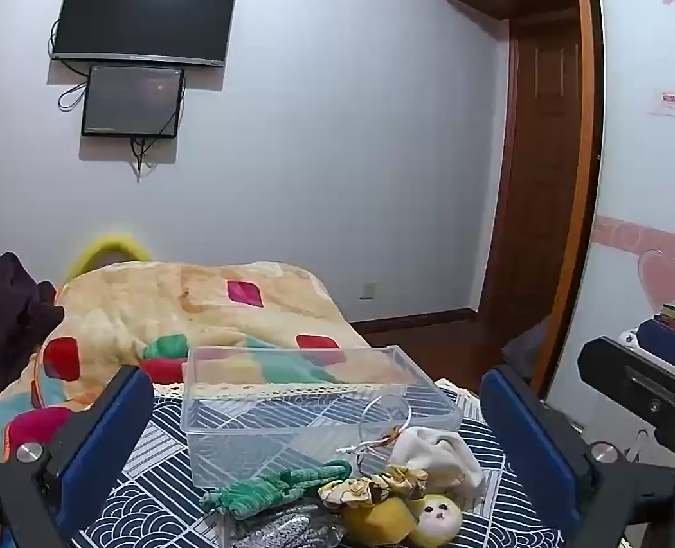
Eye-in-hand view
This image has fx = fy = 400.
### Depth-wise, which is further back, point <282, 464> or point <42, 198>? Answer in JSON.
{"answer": "point <42, 198>"}

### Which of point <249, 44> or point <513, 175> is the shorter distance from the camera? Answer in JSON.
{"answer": "point <249, 44>"}

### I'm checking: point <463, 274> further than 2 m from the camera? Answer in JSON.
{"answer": true}

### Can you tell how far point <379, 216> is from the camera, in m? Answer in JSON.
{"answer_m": 2.02}

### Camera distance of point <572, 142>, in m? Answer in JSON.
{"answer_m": 1.77}

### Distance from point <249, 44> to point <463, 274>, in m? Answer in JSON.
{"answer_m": 1.84}

